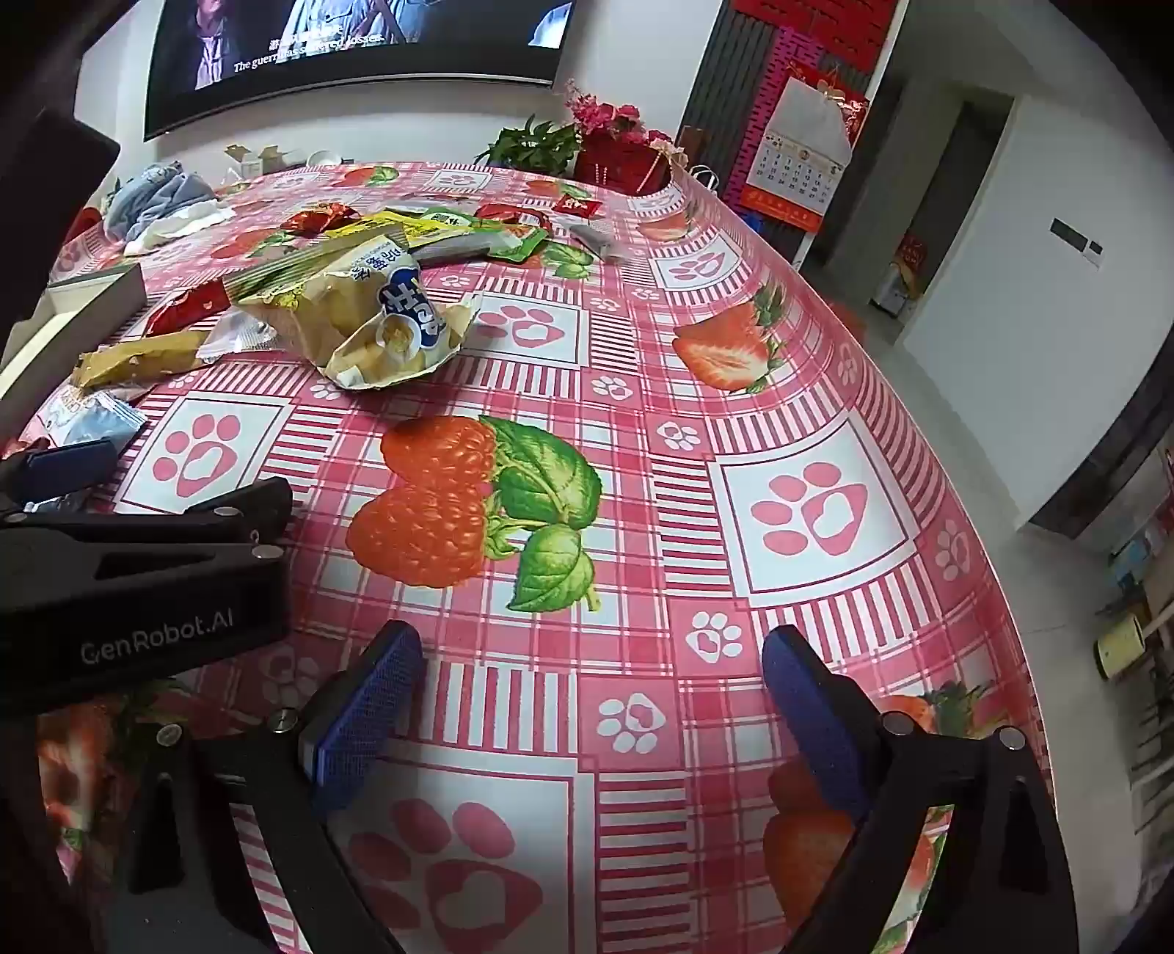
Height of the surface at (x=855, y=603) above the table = 0.7 in
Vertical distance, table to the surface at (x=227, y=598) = 1.8 in
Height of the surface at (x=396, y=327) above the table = 1.0 in
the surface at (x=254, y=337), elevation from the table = 0.6 in
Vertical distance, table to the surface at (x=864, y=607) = 0.8 in
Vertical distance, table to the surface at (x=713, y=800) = 0.0 in
